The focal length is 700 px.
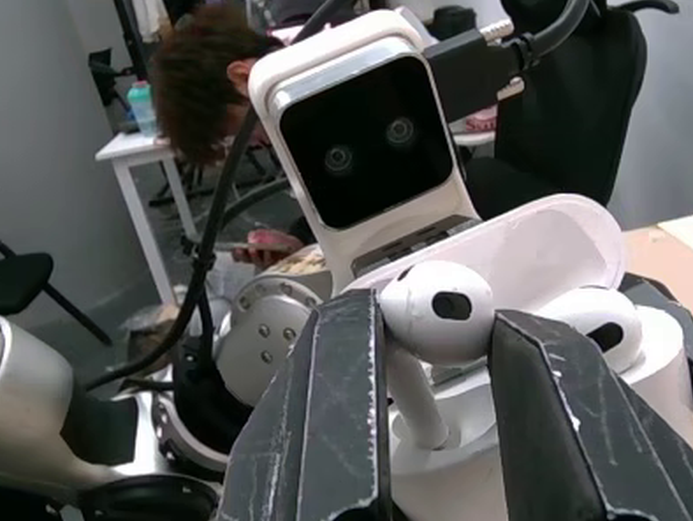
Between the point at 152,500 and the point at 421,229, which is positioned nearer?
the point at 421,229

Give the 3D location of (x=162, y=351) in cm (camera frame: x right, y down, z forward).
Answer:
(-8.3, 4.1, 31.8)

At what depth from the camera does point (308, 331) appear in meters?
0.08

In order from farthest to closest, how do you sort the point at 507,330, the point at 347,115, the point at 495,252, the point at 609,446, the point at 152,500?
the point at 152,500 → the point at 347,115 → the point at 495,252 → the point at 507,330 → the point at 609,446

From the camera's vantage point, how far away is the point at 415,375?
0.363ft

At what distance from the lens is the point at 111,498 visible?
330mm

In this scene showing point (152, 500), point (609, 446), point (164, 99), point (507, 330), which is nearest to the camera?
point (609, 446)

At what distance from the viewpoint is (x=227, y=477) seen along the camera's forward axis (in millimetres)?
63

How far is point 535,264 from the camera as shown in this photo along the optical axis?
0.15m

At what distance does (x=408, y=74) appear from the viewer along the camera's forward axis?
17.3 centimetres

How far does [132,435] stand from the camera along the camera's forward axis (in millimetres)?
342

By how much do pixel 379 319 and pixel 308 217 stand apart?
10.4cm

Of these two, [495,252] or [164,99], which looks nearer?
[495,252]

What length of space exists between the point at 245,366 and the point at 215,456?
0.06 metres

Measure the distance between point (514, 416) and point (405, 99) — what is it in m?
0.11

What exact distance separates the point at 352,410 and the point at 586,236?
0.10 metres

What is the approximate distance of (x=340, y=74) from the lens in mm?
174

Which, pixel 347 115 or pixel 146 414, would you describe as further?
pixel 146 414

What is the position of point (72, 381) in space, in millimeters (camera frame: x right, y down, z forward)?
(-129, 57, 333)

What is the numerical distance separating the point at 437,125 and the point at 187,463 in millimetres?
224

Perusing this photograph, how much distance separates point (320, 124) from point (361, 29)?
0.089 ft

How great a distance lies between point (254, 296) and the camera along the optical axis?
11.24 inches

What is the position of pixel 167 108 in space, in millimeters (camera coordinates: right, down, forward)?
(-232, -199, 924)
